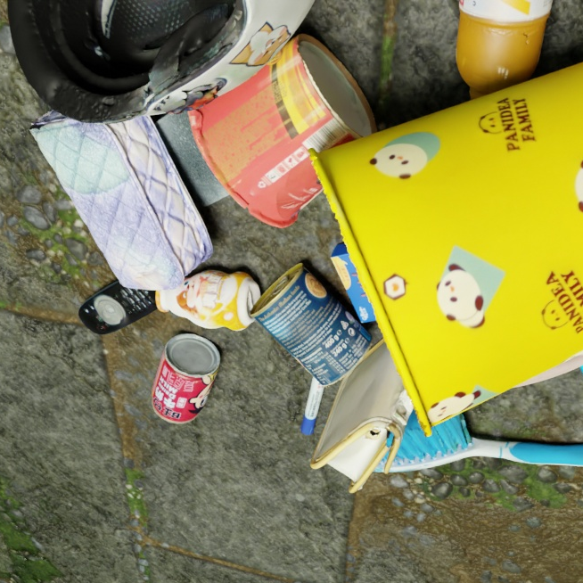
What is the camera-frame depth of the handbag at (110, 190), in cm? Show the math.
Edge pixels: (56, 112), (160, 290)
True size across the view ≈ 20.4 cm
Size in pixels = √((160 - 56)² + (290 - 112)²) = 206 px
Focal length ≈ 820 px
Depth = focal length · true size / size in pixels = 820 · 20.4 / 206 = 81.2 cm
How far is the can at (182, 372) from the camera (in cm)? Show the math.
Edge pixels: (199, 335), (170, 422)
True size across the view ≈ 10.8 cm
Size in pixels = √((199 - 170)² + (422 - 335)²) = 92 px
Depth = focal length · true size / size in pixels = 820 · 10.8 / 92 = 96.3 cm
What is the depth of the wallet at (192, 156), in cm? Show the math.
Edge pixels: (168, 114), (214, 203)
True size across the view ≈ 9.5 cm
Size in pixels = √((214 - 168)² + (203 - 114)²) = 100 px
Depth = focal length · true size / size in pixels = 820 · 9.5 / 100 = 77.9 cm
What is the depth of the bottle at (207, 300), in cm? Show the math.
Edge pixels: (155, 292), (260, 297)
True size across the view ≈ 11.2 cm
Size in pixels = √((260 - 155)² + (297 - 292)²) = 105 px
Depth = focal length · true size / size in pixels = 820 · 11.2 / 105 = 87.5 cm
